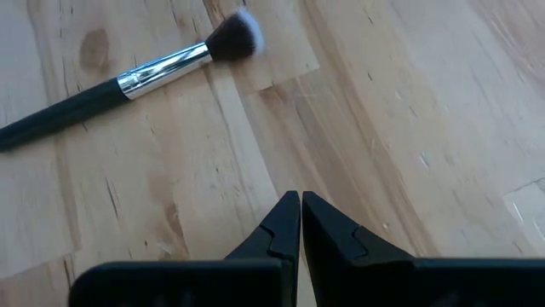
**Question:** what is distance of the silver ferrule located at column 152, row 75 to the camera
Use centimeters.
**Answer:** 13.3 centimeters

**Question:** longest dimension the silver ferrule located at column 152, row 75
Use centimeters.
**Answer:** 4.5 centimeters

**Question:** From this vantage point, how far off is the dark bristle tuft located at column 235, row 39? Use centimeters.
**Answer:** 13.4 centimeters

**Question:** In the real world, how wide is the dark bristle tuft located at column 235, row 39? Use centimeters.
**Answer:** 2.0 centimeters

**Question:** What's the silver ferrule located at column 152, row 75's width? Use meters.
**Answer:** 0.012 meters

